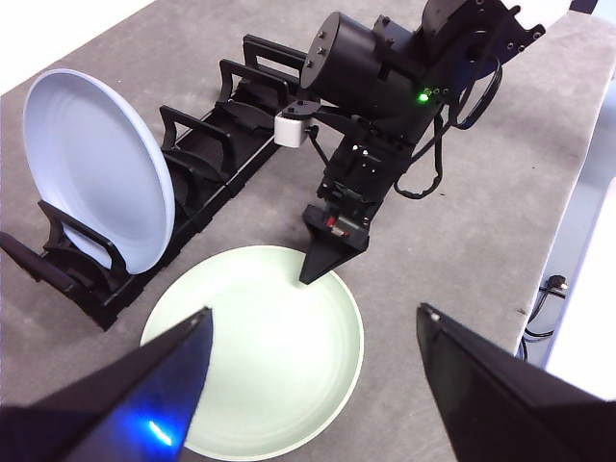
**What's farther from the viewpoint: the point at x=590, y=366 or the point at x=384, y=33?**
The point at x=590, y=366 is more distant.

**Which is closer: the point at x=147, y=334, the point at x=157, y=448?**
The closer one is the point at x=157, y=448.

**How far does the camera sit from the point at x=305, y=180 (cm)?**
That's 53.8 cm.

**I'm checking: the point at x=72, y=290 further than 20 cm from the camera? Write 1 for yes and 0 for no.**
1

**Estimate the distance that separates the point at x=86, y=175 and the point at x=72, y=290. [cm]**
13.3 cm

